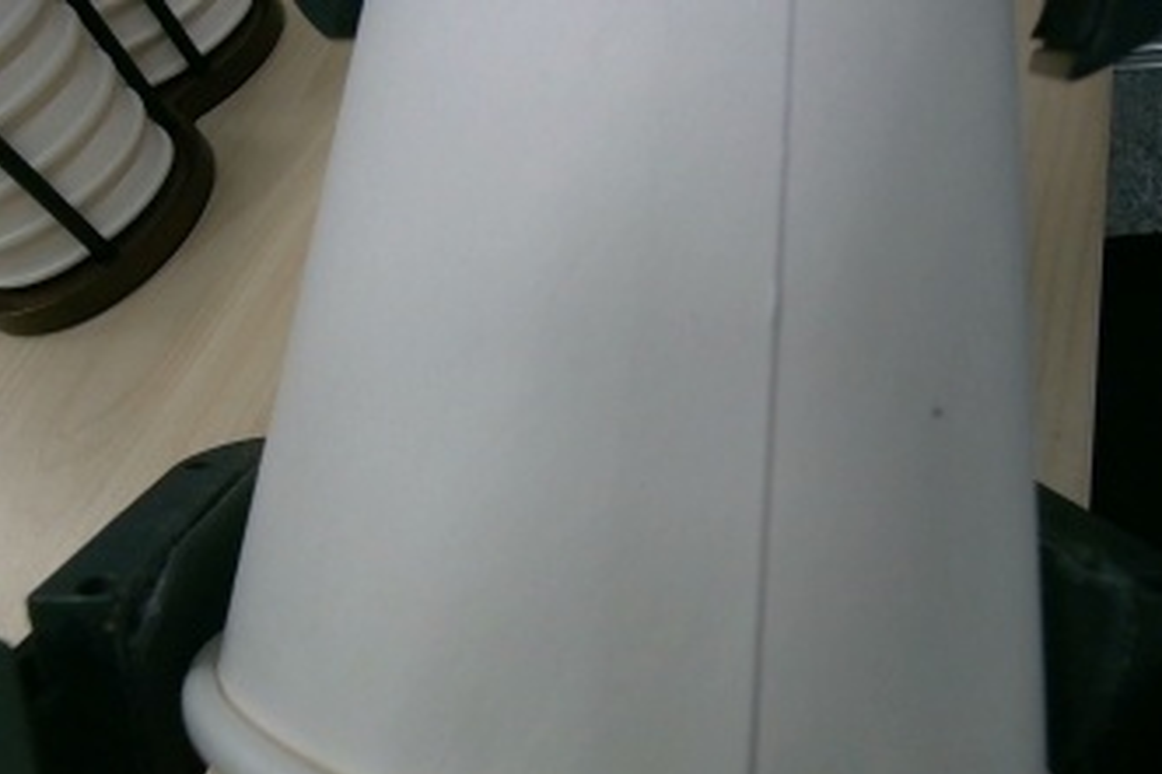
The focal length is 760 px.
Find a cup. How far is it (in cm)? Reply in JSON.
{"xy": [649, 383], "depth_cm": 5.0}
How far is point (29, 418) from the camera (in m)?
0.245
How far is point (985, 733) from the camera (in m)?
0.051
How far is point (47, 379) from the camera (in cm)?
25.2
